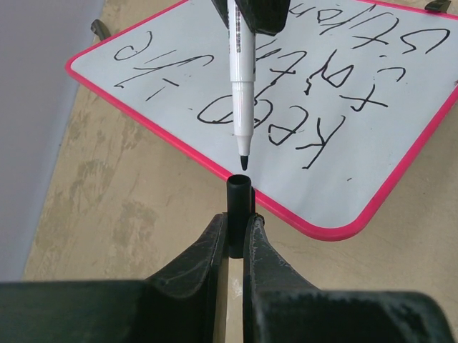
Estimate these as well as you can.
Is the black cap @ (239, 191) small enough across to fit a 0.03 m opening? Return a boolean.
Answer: True
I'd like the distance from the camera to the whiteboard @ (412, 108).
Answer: 22.1 cm
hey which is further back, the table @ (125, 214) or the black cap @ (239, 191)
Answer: The table
